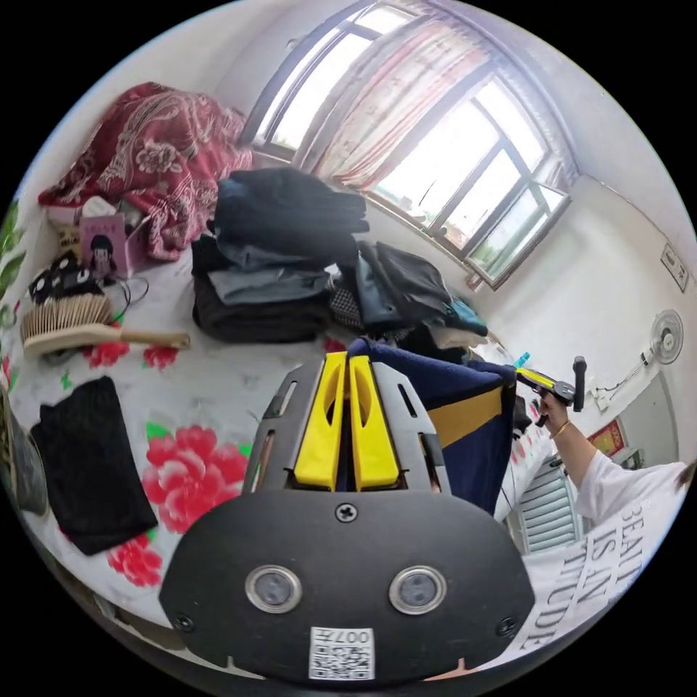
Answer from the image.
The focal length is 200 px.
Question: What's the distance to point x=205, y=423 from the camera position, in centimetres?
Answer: The depth is 28.6 centimetres.

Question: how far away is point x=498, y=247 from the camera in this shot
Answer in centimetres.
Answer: It's about 178.7 centimetres away.

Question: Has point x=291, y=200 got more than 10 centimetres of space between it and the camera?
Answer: yes

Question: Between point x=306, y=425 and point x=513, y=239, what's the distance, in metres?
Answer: Approximately 2.804 metres.

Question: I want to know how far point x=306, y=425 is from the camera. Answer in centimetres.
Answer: That's 7.7 centimetres.

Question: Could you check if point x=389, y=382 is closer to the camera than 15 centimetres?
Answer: yes

